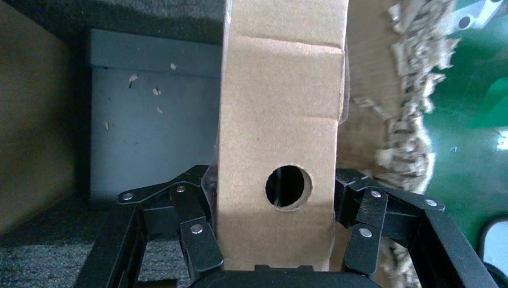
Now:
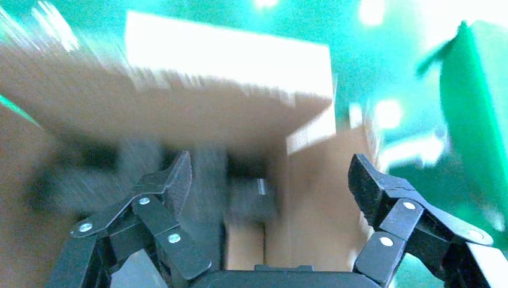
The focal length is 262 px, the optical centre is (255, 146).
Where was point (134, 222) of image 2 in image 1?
on the gripper
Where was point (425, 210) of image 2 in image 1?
on the gripper
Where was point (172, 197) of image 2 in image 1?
on the gripper
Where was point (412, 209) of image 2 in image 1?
on the gripper
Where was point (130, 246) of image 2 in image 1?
on the gripper
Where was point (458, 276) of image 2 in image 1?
on the gripper
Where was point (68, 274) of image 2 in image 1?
on the gripper
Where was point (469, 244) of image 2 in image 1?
on the gripper
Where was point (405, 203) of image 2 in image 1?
on the gripper
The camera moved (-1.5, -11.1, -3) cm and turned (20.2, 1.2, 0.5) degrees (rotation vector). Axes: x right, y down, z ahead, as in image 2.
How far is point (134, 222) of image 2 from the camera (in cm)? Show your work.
Same point in image 1: it moves with the camera, so can't triangulate
Depth ≈ 9.8 cm
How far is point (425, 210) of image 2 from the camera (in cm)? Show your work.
Same point in image 1: it moves with the camera, so can't triangulate
Depth ≈ 10.1 cm
